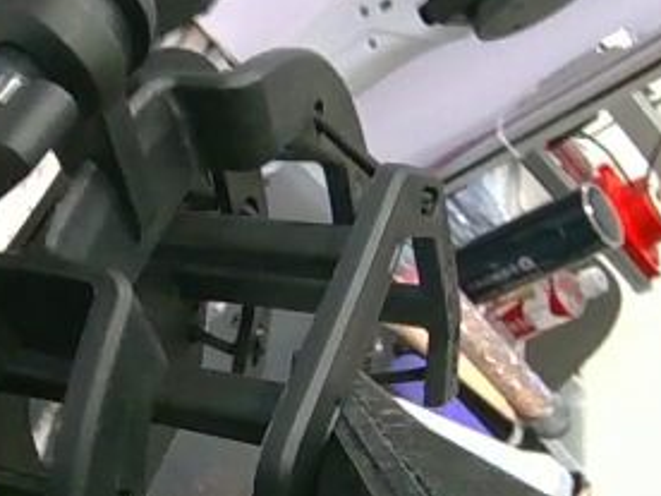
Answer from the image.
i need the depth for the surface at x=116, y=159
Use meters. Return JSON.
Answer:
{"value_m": 0.131}
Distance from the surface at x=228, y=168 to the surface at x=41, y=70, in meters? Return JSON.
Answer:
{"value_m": 0.038}
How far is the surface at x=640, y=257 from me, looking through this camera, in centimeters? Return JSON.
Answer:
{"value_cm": 146.7}
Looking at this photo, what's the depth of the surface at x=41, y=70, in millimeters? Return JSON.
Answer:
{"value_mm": 122}
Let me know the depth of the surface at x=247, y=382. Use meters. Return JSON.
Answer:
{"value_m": 0.123}
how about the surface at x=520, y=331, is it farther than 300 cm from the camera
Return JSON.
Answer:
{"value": false}
